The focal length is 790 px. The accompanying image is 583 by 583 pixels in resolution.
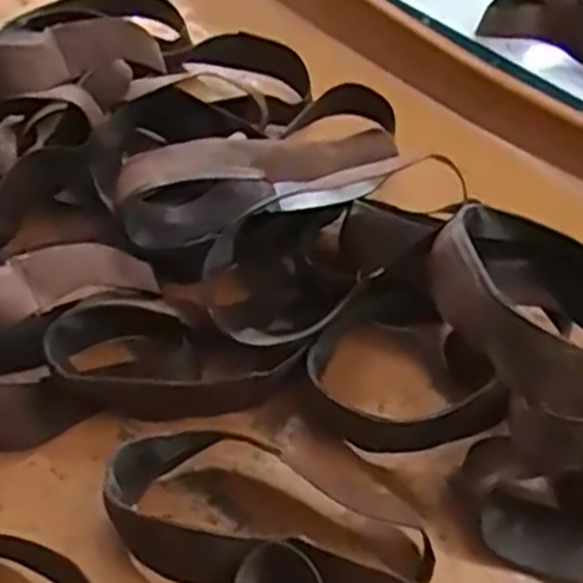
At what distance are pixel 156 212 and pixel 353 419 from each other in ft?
0.946

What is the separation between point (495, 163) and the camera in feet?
3.237

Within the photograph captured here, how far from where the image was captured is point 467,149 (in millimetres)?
1000

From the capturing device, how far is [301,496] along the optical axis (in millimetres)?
663

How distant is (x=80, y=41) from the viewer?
2.541ft

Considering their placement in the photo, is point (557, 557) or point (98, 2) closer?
point (557, 557)

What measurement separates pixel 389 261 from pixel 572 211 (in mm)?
390

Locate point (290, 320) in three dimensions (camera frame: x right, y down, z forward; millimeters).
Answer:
(-1, 28, 746)

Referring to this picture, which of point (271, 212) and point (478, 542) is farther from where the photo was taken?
point (271, 212)

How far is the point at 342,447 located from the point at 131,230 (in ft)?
0.933

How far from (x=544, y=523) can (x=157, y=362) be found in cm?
35.8

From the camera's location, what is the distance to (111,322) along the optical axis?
2.303 ft

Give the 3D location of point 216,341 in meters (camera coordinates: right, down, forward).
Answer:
(-0.066, 0.045, 0.696)

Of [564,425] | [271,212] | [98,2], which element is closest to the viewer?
[564,425]

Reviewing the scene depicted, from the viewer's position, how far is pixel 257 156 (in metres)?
0.739

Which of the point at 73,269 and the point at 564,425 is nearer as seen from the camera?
the point at 564,425

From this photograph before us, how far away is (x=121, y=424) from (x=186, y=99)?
349 millimetres

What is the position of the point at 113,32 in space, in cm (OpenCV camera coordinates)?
(-17.3, -25.0, 78.5)

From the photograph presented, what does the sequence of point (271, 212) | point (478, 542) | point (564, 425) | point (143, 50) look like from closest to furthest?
1. point (564, 425)
2. point (478, 542)
3. point (271, 212)
4. point (143, 50)

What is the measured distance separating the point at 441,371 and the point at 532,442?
0.144 m

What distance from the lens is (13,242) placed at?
76.9 cm

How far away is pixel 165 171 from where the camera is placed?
2.413ft

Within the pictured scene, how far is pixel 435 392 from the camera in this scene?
28.43 inches
